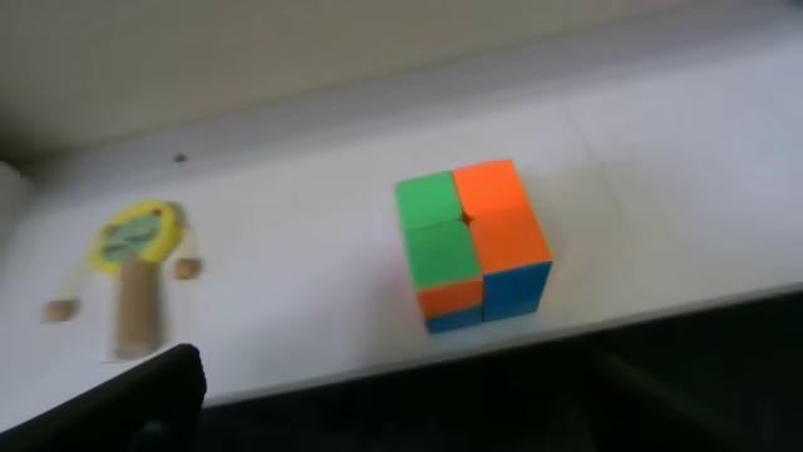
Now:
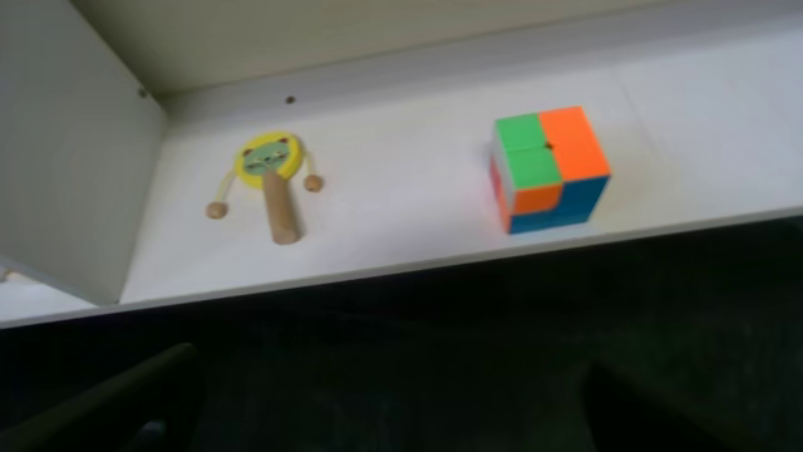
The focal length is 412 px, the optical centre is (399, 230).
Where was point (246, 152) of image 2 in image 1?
[110, 229]
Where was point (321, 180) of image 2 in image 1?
[198, 263]
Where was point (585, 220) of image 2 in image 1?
[534, 310]
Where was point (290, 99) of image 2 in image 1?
[179, 157]
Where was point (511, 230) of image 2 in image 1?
[432, 329]
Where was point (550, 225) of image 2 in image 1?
[482, 321]
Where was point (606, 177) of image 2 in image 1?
[548, 263]
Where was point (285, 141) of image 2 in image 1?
[159, 213]
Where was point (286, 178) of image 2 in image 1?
[155, 263]
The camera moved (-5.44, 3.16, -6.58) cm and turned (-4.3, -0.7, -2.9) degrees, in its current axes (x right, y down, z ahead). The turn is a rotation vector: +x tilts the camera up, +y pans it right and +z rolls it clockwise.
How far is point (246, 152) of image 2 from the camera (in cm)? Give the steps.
In image 1: (110, 229)
Lens distortion: small
Corrected for the turn = (110, 229) rotated by (4.3, 0.7, 2.9) degrees = (117, 184)
Disparity in x = 117 - 246 = -129 px
Pixels from centre = 117 - 399 = -282 px
Depth = (focal length * move right - pixels from centre * move ahead) / disparity = (412 * (-5.44) - (-282) * (-6.58)) / (-129) = (-2241.28 - 1855.56) / (-129) = -4096.84 / (-129) = 31.8 cm
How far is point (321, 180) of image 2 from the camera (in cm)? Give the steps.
In image 1: (198, 263)
Lens distortion: small
Corrected for the turn = (198, 263) rotated by (4.3, 0.7, 2.9) degrees = (204, 222)
Disparity in x = 204 - 321 = -117 px
Pixels from centre = 204 - 399 = -195 px
Depth = (focal length * move right - pixels from centre * move ahead) / disparity = (412 * (-5.44) - (-195) * (-6.58)) / (-117) = (-2241.28 - 1283.1) / (-117) = -3524.38 / (-117) = 30.1 cm
